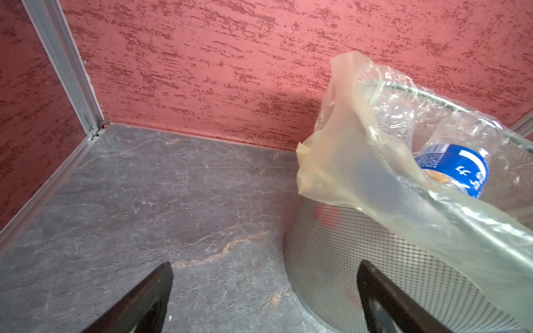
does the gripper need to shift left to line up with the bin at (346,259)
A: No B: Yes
A
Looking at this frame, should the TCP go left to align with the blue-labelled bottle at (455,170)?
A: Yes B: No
B
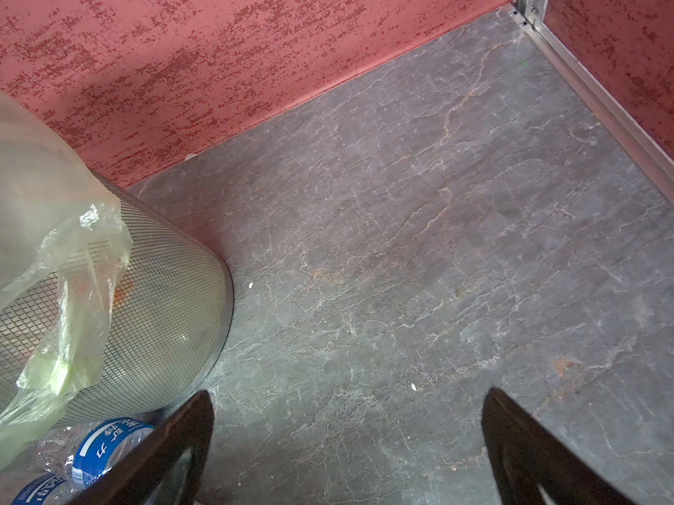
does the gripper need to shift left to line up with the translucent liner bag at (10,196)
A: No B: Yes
B
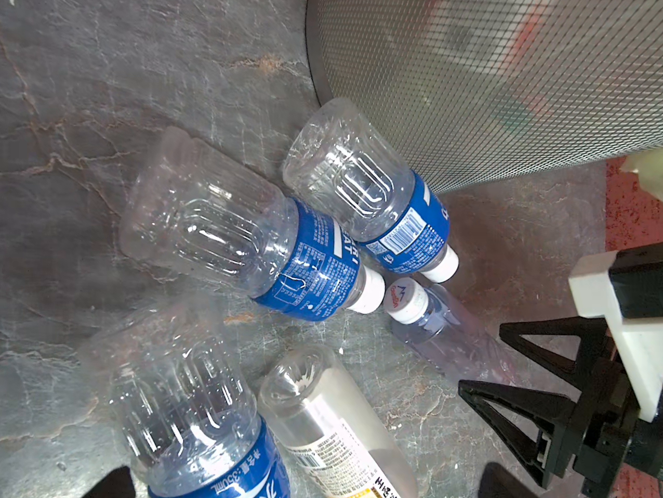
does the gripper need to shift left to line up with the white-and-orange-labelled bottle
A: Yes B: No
B
